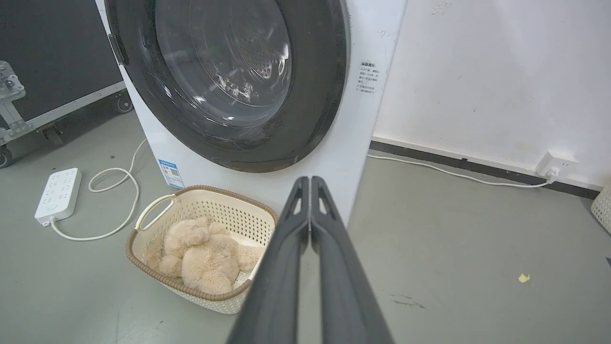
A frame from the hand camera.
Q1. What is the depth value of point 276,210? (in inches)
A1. roughly 26.0 in

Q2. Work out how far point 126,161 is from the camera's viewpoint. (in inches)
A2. roughly 37.0 in

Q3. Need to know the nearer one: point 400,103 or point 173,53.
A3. point 173,53

